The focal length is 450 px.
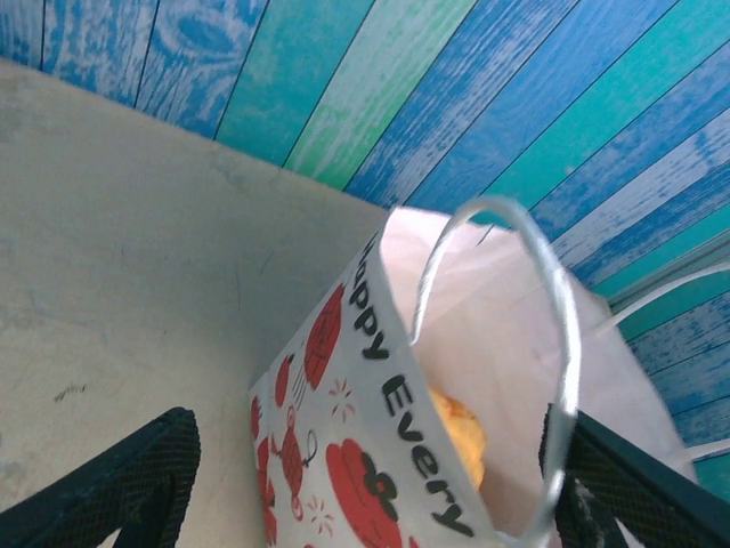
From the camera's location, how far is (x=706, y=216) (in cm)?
74.9

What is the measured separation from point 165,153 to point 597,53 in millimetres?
513

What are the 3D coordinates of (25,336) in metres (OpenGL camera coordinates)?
(-0.258, -0.047, -0.333)

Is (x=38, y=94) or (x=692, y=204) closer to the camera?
(x=38, y=94)

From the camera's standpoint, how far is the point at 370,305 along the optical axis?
0.207 meters

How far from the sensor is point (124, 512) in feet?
0.226

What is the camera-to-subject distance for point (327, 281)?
526mm

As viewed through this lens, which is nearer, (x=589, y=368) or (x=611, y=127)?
(x=589, y=368)

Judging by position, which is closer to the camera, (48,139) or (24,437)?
(24,437)

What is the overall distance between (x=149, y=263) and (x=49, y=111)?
0.199 metres

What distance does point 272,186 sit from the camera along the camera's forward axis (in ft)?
1.852

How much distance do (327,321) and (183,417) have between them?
163 millimetres

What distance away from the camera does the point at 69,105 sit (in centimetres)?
46.6

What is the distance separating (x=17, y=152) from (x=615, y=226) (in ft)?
2.715

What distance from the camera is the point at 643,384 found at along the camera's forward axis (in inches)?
9.28

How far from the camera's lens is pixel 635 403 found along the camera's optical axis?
0.781 ft

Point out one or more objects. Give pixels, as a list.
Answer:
- thin white loop handle [569, 347]

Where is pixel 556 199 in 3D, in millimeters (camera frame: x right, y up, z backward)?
(298, 119, -698)
